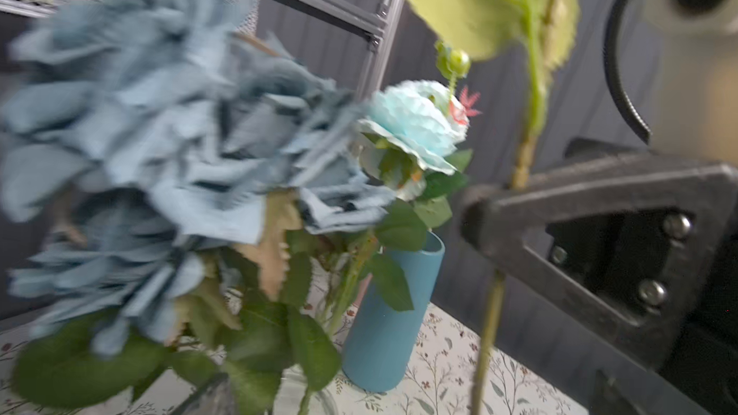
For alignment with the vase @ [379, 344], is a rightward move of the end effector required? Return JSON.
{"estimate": false}

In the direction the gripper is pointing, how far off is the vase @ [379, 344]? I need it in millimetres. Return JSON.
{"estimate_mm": 264}

